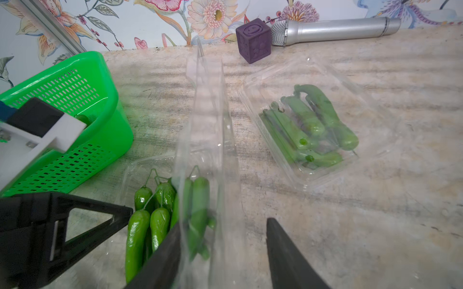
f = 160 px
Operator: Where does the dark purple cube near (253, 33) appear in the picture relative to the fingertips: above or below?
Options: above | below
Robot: above
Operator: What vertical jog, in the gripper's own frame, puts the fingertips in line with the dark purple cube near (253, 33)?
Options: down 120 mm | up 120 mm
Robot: up 120 mm
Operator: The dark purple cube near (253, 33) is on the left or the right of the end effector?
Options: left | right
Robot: right
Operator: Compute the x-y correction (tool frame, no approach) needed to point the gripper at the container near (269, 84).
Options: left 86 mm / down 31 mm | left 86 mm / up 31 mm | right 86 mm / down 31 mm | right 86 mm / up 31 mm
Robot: right 86 mm / up 31 mm
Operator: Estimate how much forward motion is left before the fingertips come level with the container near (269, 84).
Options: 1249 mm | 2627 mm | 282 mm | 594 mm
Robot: 282 mm
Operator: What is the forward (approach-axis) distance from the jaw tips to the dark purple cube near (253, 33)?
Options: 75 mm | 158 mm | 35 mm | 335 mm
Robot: 335 mm
